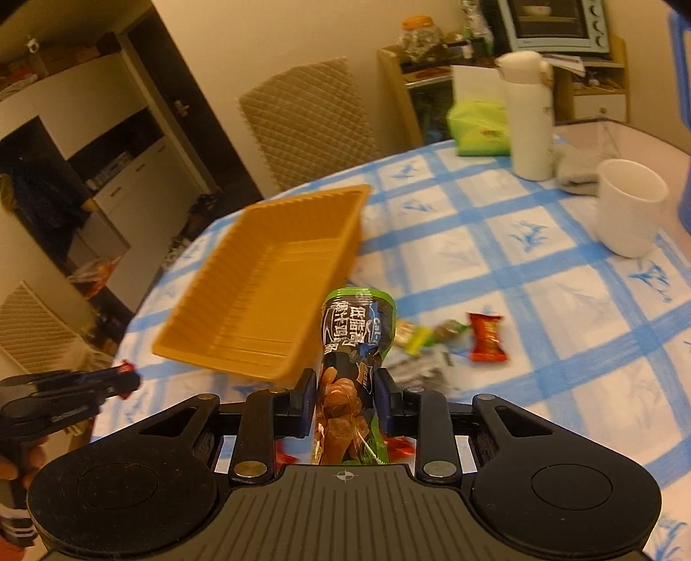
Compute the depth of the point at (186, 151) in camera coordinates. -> approx. 2.639 m
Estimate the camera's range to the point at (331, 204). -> approx. 0.418 m
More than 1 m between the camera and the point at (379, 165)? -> no
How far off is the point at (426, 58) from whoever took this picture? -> approx. 0.853 m
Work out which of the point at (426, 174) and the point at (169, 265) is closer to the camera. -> the point at (426, 174)
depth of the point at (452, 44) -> approx. 0.746 m
